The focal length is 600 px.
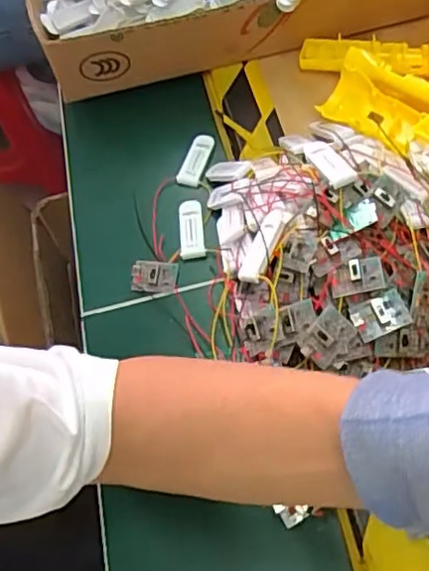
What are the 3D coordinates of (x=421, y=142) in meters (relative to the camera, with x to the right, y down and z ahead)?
(0.177, -0.123, 0.493)

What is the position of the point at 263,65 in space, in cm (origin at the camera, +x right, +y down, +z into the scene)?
(5.3, -23.5, 62.1)

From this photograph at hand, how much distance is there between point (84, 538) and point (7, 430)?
49.9 centimetres

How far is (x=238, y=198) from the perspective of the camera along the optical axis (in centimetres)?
49.4

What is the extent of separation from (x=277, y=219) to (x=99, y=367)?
172 mm

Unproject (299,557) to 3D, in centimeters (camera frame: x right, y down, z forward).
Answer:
(5.5, 17.2, 39.7)

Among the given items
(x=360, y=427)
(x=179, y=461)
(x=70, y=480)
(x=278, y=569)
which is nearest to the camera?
(x=360, y=427)

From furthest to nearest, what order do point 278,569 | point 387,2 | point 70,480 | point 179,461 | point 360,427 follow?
point 387,2 → point 278,569 → point 70,480 → point 179,461 → point 360,427

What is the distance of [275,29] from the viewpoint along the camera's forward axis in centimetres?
57.2

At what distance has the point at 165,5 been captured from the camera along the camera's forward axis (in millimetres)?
537

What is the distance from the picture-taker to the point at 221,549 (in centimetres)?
41.0

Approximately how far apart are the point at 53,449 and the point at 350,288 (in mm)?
206

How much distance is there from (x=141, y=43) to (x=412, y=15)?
28.6 cm

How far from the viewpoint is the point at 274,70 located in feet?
2.053

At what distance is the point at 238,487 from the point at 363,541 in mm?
147

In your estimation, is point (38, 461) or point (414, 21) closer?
point (38, 461)

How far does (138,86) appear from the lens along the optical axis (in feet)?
1.989

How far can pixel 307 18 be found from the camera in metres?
0.566

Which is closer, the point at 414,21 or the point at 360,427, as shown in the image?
the point at 360,427

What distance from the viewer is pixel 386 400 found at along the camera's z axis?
189 millimetres

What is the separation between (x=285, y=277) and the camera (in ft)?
1.423

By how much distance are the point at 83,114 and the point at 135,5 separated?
0.124 m
